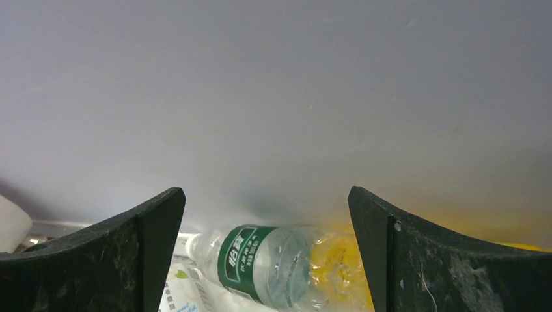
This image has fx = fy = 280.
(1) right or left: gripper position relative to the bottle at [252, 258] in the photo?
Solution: right
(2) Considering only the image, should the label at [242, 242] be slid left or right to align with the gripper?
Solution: right
